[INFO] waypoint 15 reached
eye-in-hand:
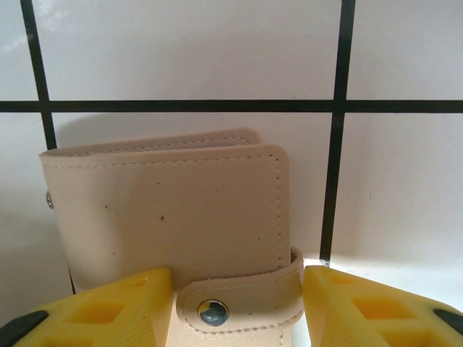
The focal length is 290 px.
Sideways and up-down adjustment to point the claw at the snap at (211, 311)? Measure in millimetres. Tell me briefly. Roughly 8 mm to the left and 3 mm down.
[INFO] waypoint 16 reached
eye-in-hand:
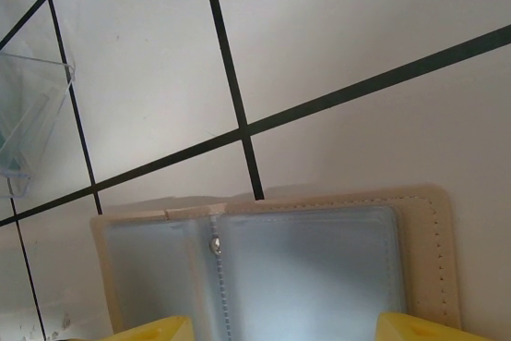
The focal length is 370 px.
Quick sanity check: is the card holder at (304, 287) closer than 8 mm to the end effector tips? no
